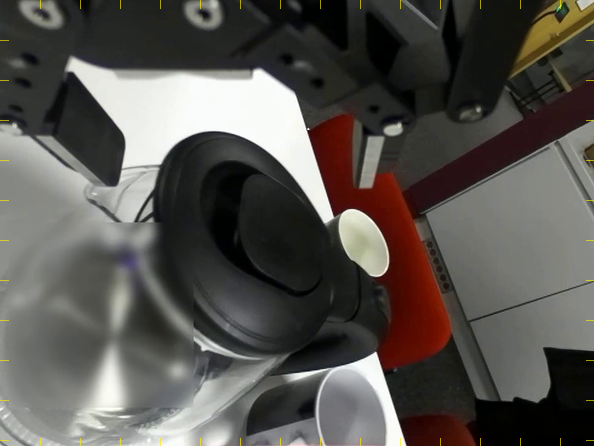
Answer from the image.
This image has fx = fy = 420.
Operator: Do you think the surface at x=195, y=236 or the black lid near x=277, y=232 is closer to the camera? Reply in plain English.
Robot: The closer one is the surface at x=195, y=236.
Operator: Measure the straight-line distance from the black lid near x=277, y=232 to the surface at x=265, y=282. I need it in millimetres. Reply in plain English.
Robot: roughly 26 millimetres
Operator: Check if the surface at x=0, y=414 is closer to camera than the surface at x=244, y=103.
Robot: yes
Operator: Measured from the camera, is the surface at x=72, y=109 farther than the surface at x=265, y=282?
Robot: no
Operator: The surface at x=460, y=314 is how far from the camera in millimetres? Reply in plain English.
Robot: The surface at x=460, y=314 sits about 2068 millimetres away.
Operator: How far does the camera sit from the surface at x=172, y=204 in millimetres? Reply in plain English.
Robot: The camera is 170 millimetres from the surface at x=172, y=204.
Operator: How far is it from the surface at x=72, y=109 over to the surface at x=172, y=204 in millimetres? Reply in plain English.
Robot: Around 50 millimetres, point to point.
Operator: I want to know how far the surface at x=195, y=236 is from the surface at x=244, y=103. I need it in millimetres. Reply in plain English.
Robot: Straight line: 477 millimetres.
